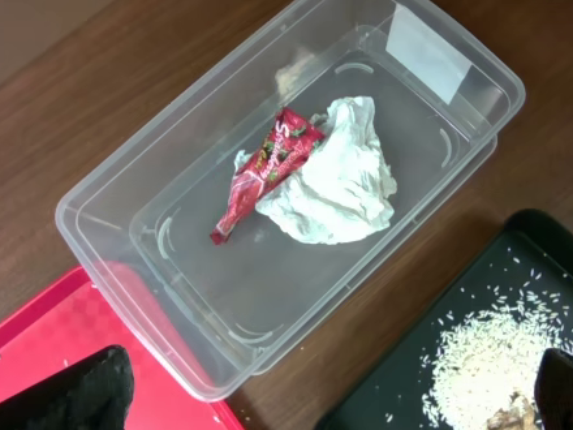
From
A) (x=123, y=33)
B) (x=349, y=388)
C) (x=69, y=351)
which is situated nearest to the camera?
(x=349, y=388)

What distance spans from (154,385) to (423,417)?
23.3 cm

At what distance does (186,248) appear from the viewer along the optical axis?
1.338 ft

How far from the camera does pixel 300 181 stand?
37.4 centimetres

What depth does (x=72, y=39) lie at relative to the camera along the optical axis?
49.3 centimetres

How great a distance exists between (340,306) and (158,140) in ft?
0.678

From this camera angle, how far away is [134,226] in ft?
1.346

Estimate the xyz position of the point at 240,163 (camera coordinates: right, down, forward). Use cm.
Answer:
(-4.2, -4.8, 40.4)

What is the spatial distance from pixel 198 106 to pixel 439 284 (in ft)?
0.838

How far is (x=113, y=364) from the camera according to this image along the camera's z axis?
9.2 centimetres

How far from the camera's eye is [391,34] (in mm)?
379

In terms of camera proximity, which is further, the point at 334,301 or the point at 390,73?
the point at 390,73

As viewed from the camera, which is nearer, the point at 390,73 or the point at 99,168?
the point at 99,168

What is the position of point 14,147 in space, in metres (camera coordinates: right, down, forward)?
(-0.279, -0.070, 0.467)

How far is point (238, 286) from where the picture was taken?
1.287ft

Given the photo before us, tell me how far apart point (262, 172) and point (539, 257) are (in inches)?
10.29

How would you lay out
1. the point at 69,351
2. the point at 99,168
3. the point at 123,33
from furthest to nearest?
the point at 123,33 > the point at 69,351 > the point at 99,168

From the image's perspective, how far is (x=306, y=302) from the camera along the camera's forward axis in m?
0.379

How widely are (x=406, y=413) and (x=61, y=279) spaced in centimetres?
32.7

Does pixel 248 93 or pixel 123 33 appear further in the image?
pixel 123 33

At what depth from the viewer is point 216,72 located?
0.338m

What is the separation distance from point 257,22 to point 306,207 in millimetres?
232

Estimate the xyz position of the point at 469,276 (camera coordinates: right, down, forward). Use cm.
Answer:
(16.3, 5.5, 36.2)
